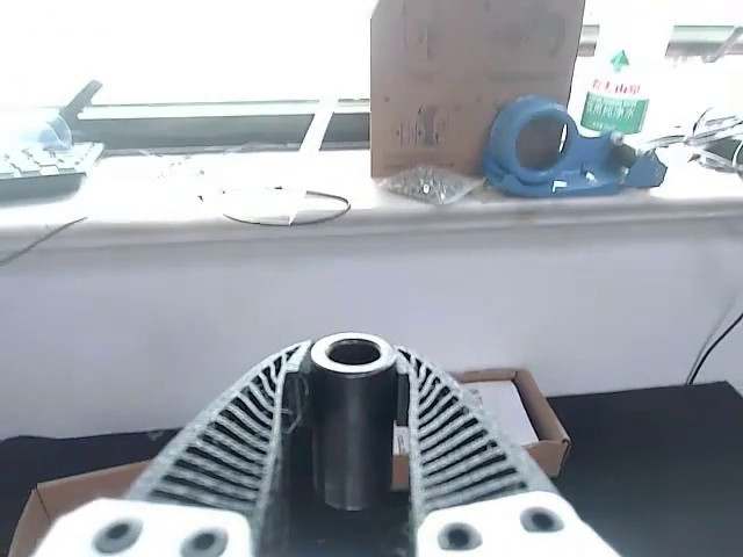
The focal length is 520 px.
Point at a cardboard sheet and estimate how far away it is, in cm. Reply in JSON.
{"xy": [476, 81], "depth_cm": 46.3}
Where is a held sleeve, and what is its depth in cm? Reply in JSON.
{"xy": [352, 441], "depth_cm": 12.5}
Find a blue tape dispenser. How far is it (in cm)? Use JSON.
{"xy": [556, 144], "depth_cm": 47.7}
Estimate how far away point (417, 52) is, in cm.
45.0
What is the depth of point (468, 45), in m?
0.449
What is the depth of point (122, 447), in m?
0.581
